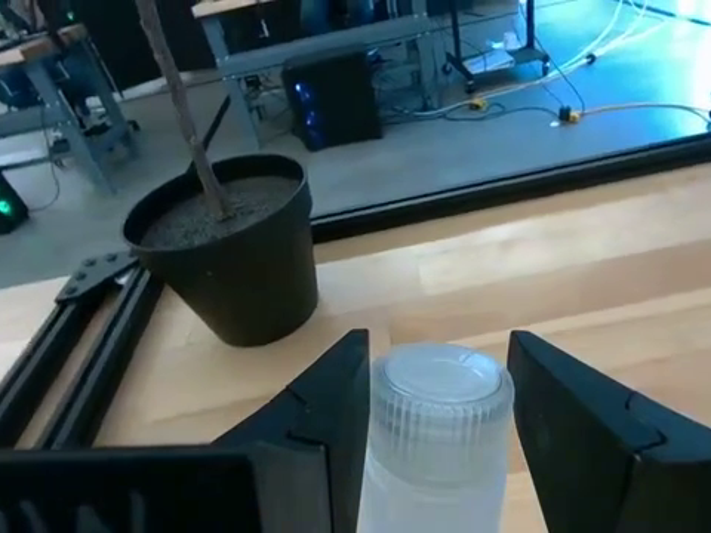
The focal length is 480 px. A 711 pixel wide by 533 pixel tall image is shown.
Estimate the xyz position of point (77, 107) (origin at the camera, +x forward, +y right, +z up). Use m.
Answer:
(3.397, -1.878, 1.082)

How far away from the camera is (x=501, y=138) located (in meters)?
2.463

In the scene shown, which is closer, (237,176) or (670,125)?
(237,176)

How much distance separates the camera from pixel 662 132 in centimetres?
212.0

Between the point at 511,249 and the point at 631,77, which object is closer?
the point at 511,249

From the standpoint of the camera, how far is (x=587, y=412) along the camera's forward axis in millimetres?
64

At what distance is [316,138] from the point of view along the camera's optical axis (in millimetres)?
2879

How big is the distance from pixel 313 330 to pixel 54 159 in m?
3.953

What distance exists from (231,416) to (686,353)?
271 mm

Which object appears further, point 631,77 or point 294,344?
point 631,77

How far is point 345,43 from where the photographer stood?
281.2 centimetres

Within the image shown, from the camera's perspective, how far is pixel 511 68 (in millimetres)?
3172

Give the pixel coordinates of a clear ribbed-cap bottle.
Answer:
[436,431]

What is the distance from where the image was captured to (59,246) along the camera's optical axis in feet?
8.631

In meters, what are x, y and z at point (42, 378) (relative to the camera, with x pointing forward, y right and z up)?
(0.352, -0.220, -0.079)

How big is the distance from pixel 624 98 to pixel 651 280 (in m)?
2.707

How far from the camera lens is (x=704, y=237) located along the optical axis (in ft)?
1.070

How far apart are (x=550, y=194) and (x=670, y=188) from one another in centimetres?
9.7
